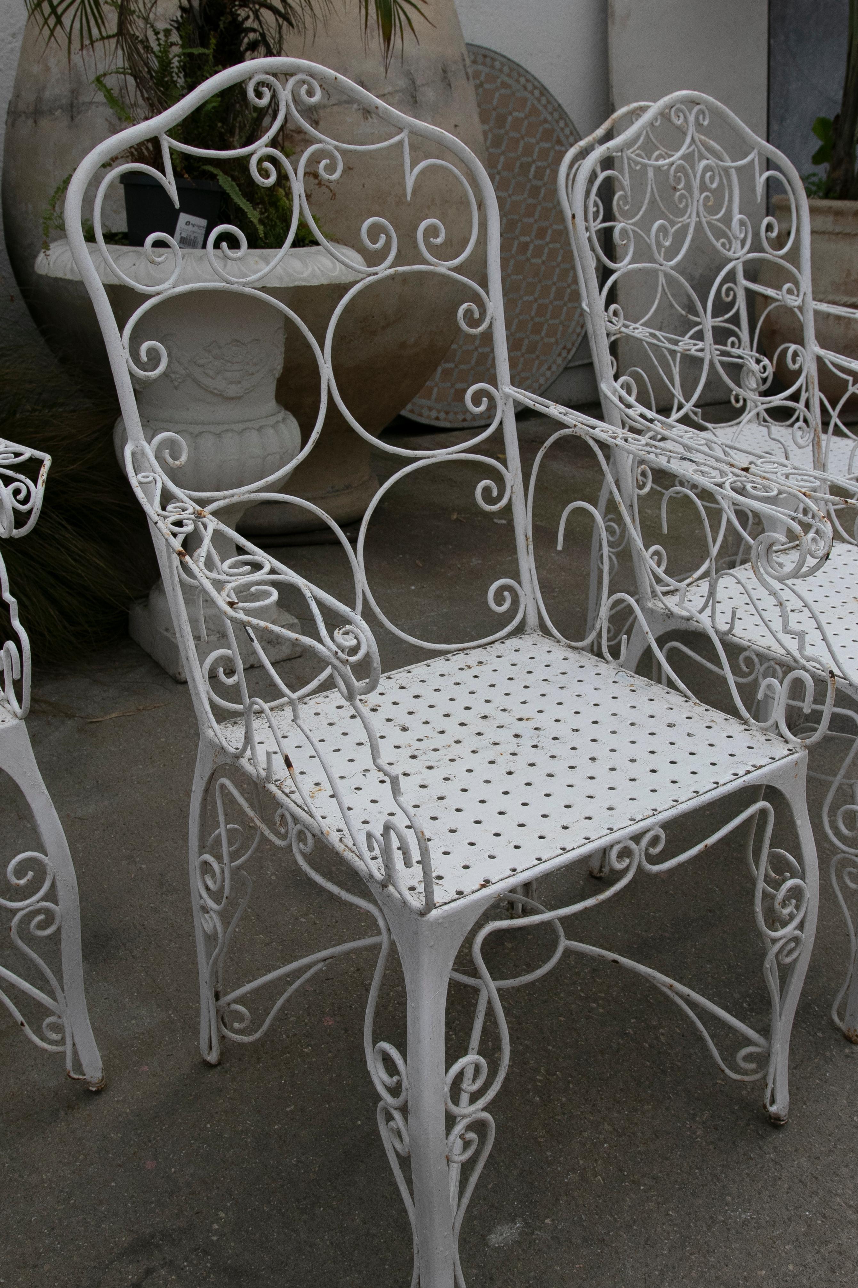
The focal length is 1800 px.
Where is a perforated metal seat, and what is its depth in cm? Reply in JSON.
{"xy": [518, 755], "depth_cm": 183.6}
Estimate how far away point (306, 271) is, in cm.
244.6
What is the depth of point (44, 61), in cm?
298.1
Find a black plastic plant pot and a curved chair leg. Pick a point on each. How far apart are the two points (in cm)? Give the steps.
Black plastic plant pot: at (166, 214), depth ~ 255.2 cm
Curved chair leg: at (791, 956), depth ~ 188.0 cm
Difference across the image ~ 119.7 cm
Depth difference = 255.2 - 188.0 = 67.2 cm
Total distance = sqrt(difference across the image**2 + depth difference**2) = sqrt(119.7**2 + 67.2**2) = 137.3 cm
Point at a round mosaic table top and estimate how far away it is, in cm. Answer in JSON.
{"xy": [521, 244], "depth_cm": 403.1}
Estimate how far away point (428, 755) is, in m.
1.834
